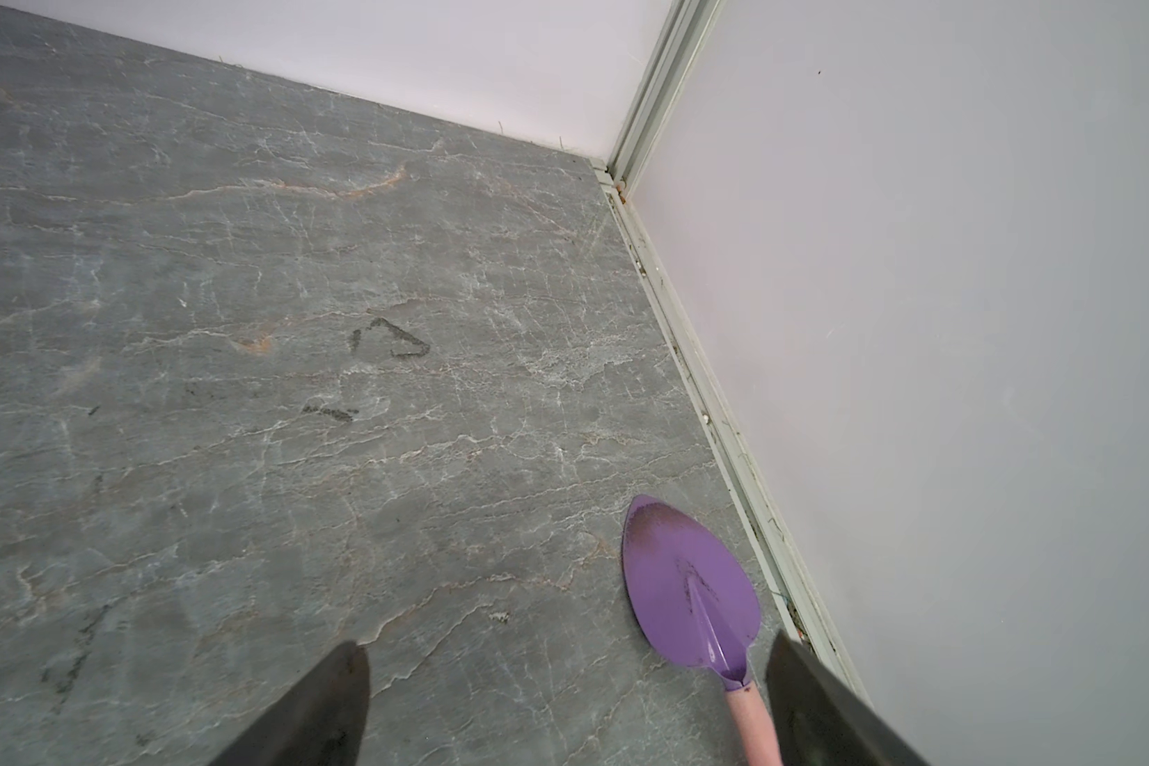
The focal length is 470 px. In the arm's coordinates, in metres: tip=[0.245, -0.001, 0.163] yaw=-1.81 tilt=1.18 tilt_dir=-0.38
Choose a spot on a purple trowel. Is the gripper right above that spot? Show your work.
Purple trowel: pixel (688, 586)
Going straight down, the gripper lands at: (452, 747)
Offset right in the image ≈ 0.119 m
Offset up in the image ≈ 0.070 m
Image right, in the arm's axes = (cos(yaw), sin(yaw)) = (cos(-1.81), sin(-1.81)) = (-0.237, -0.972)
Image up, in the arm's axes = (-sin(yaw), cos(yaw)) = (0.972, -0.237)
Move = offset right × image right + offset up × image up = 0.119 × (-0.237, -0.972) + 0.070 × (0.972, -0.237) = (0.040, -0.132) m
Goal = tip + move = (0.245, -0.001) + (0.040, -0.132) = (0.285, -0.133) m
Distance to move = √(0.040² + (-0.132)²) = 0.138 m
Lined up (within 0.02 m)? 0.138 ≥ 0.02, so no
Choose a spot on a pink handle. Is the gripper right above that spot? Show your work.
Pink handle: pixel (749, 710)
Going straight down, the gripper lands at: (452, 747)
Offset right in the image ≈ 0.141 m
Offset up in the image ≈ 0.015 m
Image right, in the arm's axes = (cos(yaw), sin(yaw)) = (cos(-1.81), sin(-1.81)) = (-0.237, -0.972)
Image up, in the arm's axes = (-sin(yaw), cos(yaw)) = (0.972, -0.237)
Move = offset right × image right + offset up × image up = 0.141 × (-0.237, -0.972) + 0.015 × (0.972, -0.237) = (-0.019, -0.141) m
Goal = tip + move = (0.245, -0.001) + (-0.019, -0.141) = (0.226, -0.142) m
Distance to move = √((-0.019)² + (-0.141)²) = 0.142 m
Lined up (within 0.02 m)? 0.142 ≥ 0.02, so no
